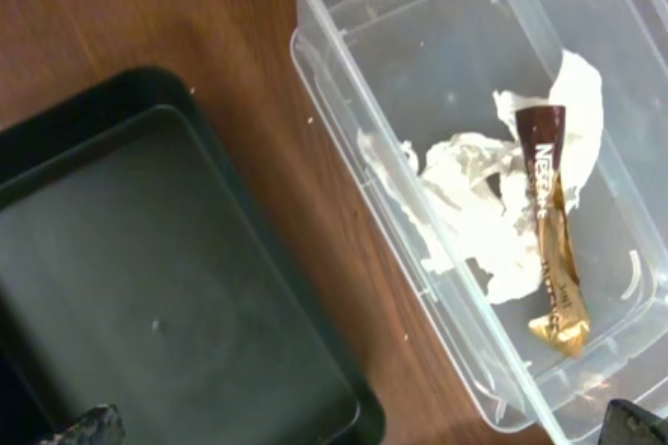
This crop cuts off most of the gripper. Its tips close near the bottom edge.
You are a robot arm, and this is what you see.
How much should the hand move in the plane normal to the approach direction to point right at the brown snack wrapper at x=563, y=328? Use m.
right: 0.135 m; down: 0.121 m
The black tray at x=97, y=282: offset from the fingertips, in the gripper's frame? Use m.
left: 0.172 m; down: 0.079 m; forward: 0.199 m
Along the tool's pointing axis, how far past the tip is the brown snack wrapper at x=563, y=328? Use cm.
21.2 cm
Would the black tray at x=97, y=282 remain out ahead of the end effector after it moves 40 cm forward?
no
